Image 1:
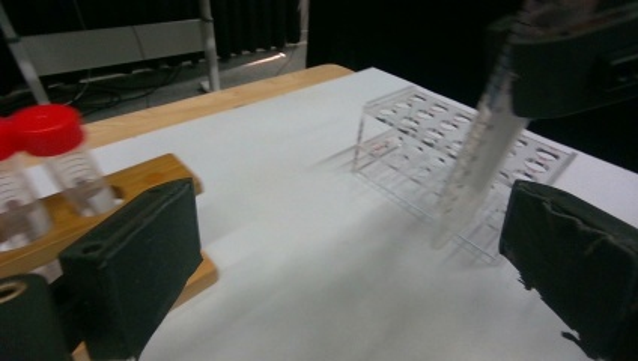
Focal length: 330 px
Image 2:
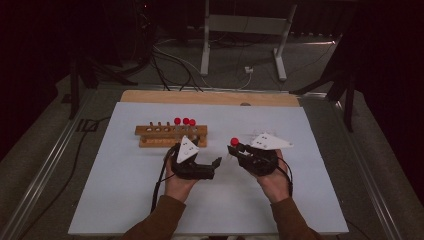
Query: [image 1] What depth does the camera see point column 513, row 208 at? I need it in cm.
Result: The depth is 8.2 centimetres.
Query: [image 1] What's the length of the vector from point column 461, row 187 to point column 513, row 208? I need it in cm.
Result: Around 5.4 centimetres, point to point.
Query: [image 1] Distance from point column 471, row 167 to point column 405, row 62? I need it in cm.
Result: It comes to 113.6 centimetres.
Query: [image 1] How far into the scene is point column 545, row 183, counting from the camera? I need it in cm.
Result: Looks like 22.7 centimetres.
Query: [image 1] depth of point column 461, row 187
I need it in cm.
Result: Maybe 13.5 centimetres.
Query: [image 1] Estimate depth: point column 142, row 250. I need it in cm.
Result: It's about 6.4 centimetres away.
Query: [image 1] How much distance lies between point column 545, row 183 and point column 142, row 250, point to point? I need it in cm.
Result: About 25.4 centimetres apart.
